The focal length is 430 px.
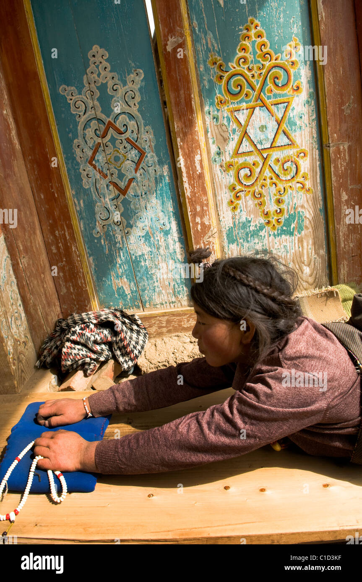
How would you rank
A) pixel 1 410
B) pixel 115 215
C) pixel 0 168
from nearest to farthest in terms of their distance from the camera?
1. pixel 1 410
2. pixel 0 168
3. pixel 115 215

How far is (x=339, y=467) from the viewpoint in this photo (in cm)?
166

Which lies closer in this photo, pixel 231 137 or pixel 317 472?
pixel 317 472

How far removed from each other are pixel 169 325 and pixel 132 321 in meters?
0.30

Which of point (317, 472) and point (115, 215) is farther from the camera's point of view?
point (115, 215)

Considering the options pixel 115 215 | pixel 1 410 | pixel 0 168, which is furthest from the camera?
pixel 115 215

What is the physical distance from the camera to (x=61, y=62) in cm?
301

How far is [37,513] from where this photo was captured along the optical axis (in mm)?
1617

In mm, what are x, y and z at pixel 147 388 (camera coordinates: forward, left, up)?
(2008, 160, -459)

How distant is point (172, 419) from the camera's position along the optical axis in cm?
205

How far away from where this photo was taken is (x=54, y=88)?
305 cm

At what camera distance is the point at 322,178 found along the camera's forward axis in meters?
3.19

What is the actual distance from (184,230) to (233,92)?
104cm

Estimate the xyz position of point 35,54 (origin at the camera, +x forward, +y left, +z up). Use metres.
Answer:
(2.92, 1.00, 1.62)

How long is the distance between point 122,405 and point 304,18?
2772 mm

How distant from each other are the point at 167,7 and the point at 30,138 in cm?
129

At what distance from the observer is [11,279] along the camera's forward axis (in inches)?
111

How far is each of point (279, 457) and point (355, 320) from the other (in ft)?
2.11

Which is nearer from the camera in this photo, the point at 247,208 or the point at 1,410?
the point at 1,410

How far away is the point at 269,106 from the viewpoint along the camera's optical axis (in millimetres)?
3045

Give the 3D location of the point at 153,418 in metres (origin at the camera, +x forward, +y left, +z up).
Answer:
(2.07, 0.13, -0.62)

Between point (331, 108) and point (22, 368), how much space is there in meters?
2.76

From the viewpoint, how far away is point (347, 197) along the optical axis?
10.5ft
